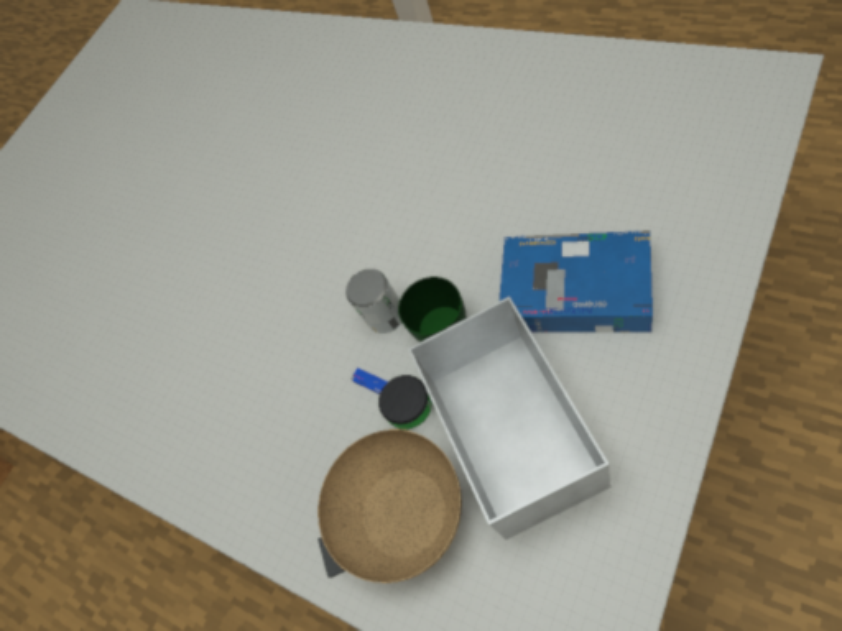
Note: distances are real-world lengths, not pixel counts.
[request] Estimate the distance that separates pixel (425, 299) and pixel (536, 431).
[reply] roughly 291 mm
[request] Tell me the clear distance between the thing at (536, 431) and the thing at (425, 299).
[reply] roughly 26 mm
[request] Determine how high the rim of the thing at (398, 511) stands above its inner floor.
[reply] roughly 79 mm
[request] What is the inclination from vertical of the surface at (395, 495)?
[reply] roughly 90°
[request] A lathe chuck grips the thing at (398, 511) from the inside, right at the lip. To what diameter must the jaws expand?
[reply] roughly 210 mm
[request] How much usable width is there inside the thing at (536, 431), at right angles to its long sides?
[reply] roughly 162 mm
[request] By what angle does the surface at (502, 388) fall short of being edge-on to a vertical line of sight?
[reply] roughly 90°
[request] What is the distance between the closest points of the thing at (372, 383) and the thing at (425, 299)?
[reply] roughly 84 mm
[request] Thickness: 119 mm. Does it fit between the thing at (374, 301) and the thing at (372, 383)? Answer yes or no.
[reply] no
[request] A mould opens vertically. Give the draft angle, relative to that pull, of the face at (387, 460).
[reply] roughly 39°
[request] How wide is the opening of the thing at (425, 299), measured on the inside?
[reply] roughly 102 mm
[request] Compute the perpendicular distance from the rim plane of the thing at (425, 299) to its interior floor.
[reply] roughly 85 mm
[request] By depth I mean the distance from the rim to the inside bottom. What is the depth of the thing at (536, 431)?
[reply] roughly 134 mm
